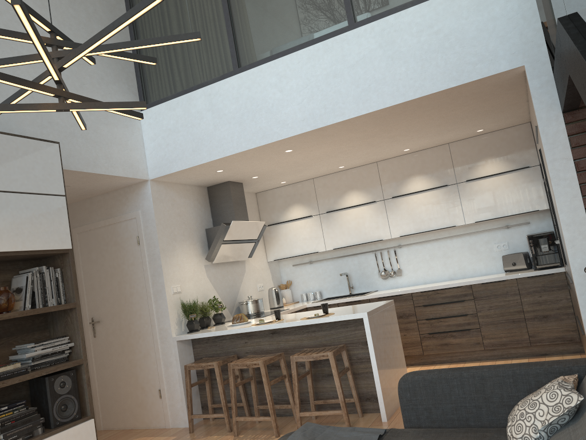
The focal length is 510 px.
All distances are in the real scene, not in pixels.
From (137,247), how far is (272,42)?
2371 mm

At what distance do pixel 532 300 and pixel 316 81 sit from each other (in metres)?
3.10

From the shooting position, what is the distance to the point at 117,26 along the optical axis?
1648 millimetres

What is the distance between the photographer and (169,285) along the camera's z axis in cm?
498

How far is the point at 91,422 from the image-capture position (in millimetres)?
3487

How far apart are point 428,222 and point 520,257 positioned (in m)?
1.04

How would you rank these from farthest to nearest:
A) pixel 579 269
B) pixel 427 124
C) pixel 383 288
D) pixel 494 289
pixel 383 288 > pixel 494 289 > pixel 427 124 > pixel 579 269

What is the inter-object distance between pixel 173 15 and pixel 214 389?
3.67 m

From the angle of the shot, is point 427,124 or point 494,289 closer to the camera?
point 427,124

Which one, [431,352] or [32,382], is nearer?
[32,382]

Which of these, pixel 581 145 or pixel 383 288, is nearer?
pixel 581 145

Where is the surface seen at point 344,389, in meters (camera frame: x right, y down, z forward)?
(0.44, 1.45, 4.33)

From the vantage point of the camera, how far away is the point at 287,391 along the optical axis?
4327mm

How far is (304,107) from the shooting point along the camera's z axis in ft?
14.1

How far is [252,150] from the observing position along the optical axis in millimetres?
4599

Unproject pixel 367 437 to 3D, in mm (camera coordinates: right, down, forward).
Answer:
(349, 1025, 2389)

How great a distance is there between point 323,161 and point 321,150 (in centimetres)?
57

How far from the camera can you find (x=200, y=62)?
4836 millimetres

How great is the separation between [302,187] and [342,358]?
278cm

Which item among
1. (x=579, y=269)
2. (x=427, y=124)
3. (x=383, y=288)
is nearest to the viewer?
(x=579, y=269)

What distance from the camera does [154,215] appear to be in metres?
4.99

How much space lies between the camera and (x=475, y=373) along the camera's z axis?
243cm

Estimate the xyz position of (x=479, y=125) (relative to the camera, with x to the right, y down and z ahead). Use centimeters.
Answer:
(191, -96, 518)
